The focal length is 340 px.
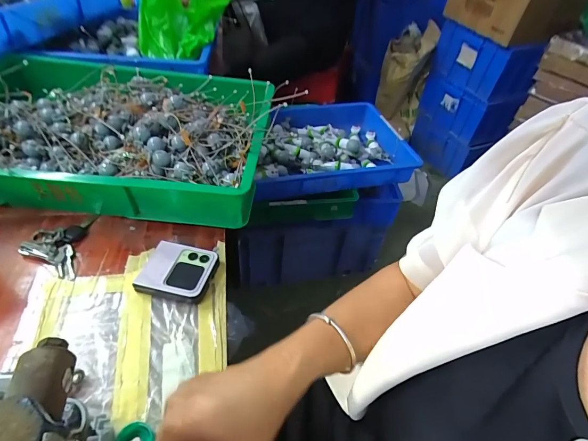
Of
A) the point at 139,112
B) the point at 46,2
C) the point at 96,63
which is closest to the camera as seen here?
the point at 139,112

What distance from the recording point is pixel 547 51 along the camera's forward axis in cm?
148.4

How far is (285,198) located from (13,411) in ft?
2.591

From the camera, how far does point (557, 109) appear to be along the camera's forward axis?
0.233m

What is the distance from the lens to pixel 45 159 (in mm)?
552

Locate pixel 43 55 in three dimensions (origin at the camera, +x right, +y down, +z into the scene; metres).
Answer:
(-0.566, -0.373, 0.773)

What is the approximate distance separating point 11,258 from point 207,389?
0.409 m

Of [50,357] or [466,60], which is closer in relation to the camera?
[50,357]

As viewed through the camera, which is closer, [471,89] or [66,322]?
[66,322]

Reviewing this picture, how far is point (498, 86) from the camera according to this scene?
6.372 ft

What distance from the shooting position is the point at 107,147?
0.557 meters

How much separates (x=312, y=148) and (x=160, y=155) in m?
0.613

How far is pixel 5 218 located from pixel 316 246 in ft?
2.750

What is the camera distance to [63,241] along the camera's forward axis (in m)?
0.486

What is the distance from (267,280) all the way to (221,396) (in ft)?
3.270

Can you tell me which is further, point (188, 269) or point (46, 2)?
point (46, 2)

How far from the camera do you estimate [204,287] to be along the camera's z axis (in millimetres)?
443

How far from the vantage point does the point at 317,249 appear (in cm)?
118.8

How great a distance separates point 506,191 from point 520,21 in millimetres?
2113

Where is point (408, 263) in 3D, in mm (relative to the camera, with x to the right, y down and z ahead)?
(105, 40, 316)

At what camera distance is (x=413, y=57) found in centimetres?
226.3

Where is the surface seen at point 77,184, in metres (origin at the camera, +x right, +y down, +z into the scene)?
(-0.304, -0.050, 0.479)

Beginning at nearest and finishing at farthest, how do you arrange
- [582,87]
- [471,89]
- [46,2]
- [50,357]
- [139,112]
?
[50,357] → [139,112] → [46,2] → [582,87] → [471,89]
